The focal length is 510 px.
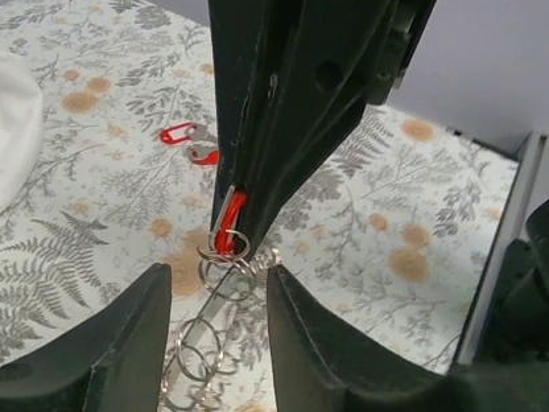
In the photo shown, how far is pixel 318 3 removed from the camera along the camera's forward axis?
13.1 cm

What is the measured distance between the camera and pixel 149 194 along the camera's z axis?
506mm

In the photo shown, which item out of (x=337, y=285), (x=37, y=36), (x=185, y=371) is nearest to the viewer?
(x=185, y=371)

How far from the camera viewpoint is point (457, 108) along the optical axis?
2.369ft

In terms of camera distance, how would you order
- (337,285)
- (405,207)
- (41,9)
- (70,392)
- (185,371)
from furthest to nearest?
(41,9) → (405,207) → (337,285) → (185,371) → (70,392)

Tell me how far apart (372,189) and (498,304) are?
0.555ft

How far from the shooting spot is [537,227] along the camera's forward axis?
40.7 centimetres

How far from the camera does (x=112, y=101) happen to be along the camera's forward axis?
0.59 metres

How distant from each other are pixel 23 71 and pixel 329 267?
0.37 meters

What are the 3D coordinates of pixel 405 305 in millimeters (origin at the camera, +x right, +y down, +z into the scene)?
(118, 90, 474)

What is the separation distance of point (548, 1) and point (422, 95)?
0.596ft

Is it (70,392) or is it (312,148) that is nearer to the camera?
(70,392)

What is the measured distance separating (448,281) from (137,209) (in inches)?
12.00

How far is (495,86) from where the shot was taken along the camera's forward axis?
2.237 ft

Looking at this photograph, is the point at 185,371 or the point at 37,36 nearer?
the point at 185,371

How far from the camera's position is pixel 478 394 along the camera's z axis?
0.116 feet

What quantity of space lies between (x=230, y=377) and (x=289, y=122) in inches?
11.44

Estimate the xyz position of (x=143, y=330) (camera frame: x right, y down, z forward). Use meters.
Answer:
(-0.027, 0.025, 0.102)

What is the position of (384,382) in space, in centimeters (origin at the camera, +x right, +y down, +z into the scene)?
(1.5, 2.4, 7.2)

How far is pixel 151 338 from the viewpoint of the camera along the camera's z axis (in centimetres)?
11.2

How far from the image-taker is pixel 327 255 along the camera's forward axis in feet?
1.63

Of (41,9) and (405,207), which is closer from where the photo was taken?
(405,207)

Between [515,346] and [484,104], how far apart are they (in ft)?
1.20
